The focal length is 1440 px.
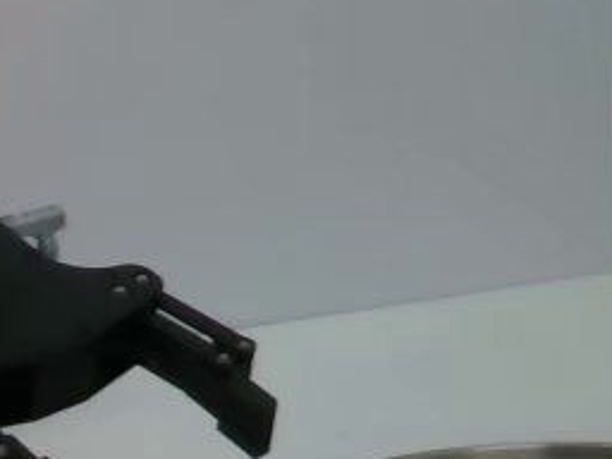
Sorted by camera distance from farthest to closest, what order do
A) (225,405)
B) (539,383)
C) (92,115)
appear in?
(92,115) → (539,383) → (225,405)

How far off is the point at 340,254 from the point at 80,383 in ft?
1.568

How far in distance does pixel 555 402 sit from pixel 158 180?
28.0 cm

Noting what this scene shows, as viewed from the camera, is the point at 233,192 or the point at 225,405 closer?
the point at 225,405

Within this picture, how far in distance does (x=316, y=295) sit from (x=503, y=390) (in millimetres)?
191

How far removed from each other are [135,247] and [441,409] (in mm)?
234

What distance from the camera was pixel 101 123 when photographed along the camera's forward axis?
2.770ft

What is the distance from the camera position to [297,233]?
2.920 ft

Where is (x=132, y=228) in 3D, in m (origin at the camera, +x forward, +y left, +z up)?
(0.861, 0.100, 0.001)

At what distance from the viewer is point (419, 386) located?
755 mm

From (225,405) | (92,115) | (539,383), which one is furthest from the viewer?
(92,115)

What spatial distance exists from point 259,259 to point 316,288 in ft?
0.137

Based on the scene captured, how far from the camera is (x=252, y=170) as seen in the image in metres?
0.874

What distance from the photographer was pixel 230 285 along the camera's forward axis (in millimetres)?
884

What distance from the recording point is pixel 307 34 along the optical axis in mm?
867

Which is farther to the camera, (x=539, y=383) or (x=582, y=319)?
(x=582, y=319)

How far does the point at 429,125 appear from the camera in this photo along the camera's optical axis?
901 millimetres

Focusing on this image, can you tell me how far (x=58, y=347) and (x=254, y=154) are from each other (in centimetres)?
46.4

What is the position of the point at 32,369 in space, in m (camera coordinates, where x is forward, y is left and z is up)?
(0.414, 0.075, -0.039)

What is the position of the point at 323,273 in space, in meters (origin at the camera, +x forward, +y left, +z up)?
(0.901, -0.011, -0.027)

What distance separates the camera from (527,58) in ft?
2.992

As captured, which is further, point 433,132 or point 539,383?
point 433,132

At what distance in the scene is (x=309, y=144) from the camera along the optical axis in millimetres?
881
